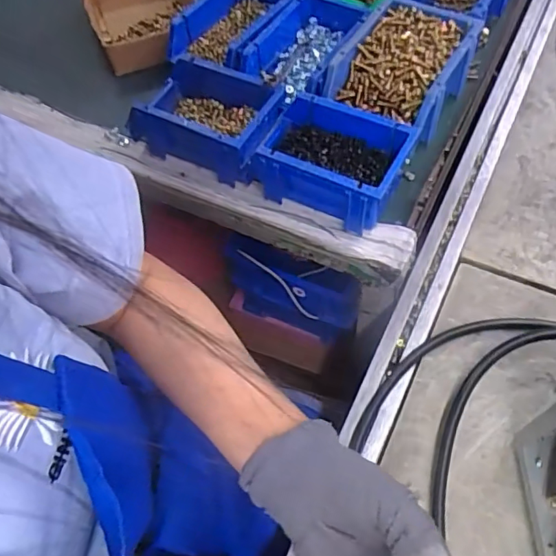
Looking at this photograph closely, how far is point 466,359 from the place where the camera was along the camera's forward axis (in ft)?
1.629

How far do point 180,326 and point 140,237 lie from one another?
68 mm

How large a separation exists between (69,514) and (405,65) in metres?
0.524

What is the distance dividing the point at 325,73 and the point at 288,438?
1.393 ft

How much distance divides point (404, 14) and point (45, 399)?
1.889 feet

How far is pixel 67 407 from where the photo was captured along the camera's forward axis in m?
0.272

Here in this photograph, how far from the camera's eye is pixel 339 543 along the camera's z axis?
0.294 metres

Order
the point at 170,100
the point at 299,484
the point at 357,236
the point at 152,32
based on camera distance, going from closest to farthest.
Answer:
the point at 299,484
the point at 357,236
the point at 170,100
the point at 152,32

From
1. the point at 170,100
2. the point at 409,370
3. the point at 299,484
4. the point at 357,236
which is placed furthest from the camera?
the point at 170,100

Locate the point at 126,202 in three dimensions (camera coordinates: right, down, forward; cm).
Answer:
(-9.8, -4.9, 34.5)

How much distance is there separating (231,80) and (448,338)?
0.366m

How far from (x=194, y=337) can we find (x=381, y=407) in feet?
0.669

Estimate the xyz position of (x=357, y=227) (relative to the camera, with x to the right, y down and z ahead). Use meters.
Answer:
(0.083, -0.052, 0.549)

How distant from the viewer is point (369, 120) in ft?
1.784

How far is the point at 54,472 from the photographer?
0.266 m

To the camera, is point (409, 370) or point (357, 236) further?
point (357, 236)

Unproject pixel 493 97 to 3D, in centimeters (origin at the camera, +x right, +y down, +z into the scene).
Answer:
(27.0, -22.6, 66.2)

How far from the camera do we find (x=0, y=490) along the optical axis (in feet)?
0.764

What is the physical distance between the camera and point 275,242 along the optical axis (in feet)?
1.922

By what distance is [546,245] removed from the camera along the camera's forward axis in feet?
1.814

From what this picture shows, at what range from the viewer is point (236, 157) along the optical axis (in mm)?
560

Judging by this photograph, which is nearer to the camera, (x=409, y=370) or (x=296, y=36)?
(x=409, y=370)

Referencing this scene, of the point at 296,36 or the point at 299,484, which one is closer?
the point at 299,484
